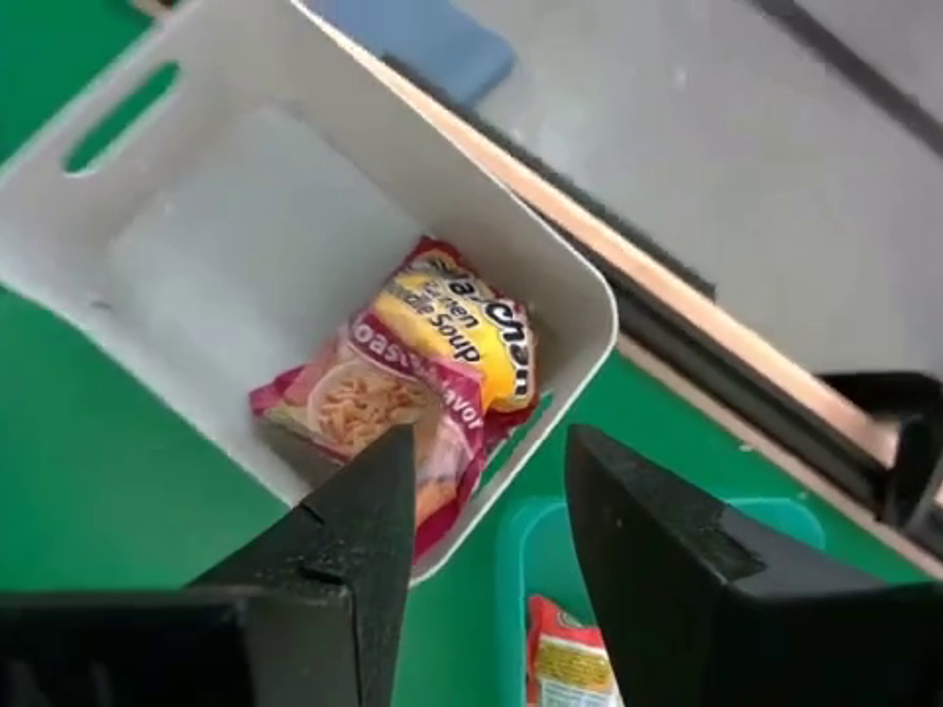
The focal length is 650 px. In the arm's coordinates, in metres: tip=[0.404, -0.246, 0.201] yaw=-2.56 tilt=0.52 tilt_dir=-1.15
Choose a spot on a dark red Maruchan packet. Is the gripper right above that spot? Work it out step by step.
Dark red Maruchan packet: at (407, 383)
Spot straight below the gripper: (452, 456)
Gap right in the picture ≈ -0.013 m
Gap up in the picture ≈ 0.026 m
Picture right, in the arm's axes = (cos(yaw), sin(yaw)) = (cos(-2.56), sin(-2.56)) = (-0.836, -0.549)
Picture up, in the arm's axes = (-sin(yaw), cos(yaw)) = (0.549, -0.836)
Move = gap right × picture right + gap up × picture up = -0.013 × (-0.836, -0.549) + 0.026 × (0.549, -0.836) = (0.025, -0.015) m
Target = tip + move = (0.404, -0.246) + (0.025, -0.015) = (0.429, -0.261) m
Distance to move = √(0.025² + (-0.015)²) = 0.029 m
Lined up (within 0.02 m)? 0.029 ≥ 0.02, so no
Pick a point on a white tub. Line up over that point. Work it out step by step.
White tub: at (173, 217)
Spot straight below the gripper: (452, 456)
Gap right in the picture ≈ -0.117 m
Gap up in the picture ≈ 0.104 m
Picture right, in the arm's axes = (cos(yaw), sin(yaw)) = (cos(-2.56), sin(-2.56)) = (-0.836, -0.549)
Picture up, in the arm's axes = (-sin(yaw), cos(yaw)) = (0.549, -0.836)
Move = gap right × picture right + gap up × picture up = -0.117 × (-0.836, -0.549) + 0.104 × (0.549, -0.836) = (0.155, -0.023) m
Target = tip + move = (0.404, -0.246) + (0.155, -0.023) = (0.559, -0.269) m
Distance to move = √(0.155² + (-0.023)²) = 0.157 m
Lined up before moving (within 0.02 m)? 0.157 ≥ 0.02, so no
